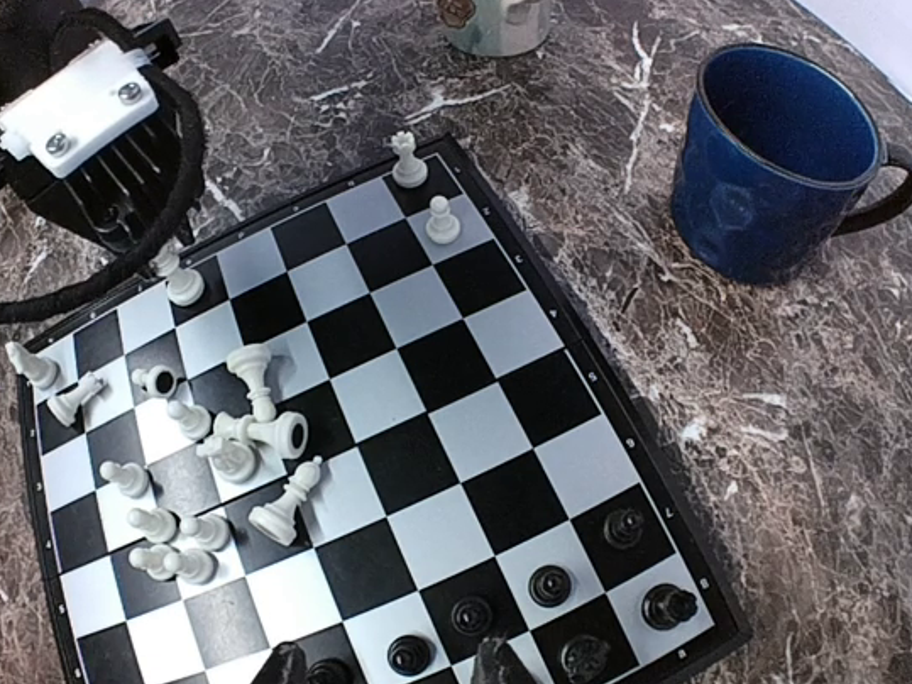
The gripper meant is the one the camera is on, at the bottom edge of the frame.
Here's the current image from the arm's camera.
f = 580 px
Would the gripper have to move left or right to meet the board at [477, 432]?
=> I'm going with right.
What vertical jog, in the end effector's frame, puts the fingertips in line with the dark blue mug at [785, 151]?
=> It's 0.089 metres up.
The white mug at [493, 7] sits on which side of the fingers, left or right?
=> I'm going with right.
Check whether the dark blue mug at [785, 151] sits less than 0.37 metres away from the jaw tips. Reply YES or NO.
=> YES
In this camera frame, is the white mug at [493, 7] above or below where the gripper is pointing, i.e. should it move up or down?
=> I'd say up.
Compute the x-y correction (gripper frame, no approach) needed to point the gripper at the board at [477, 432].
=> Shift 0.034 metres right and 0.032 metres down.
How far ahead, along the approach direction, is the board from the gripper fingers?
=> The board: 0.134 metres.
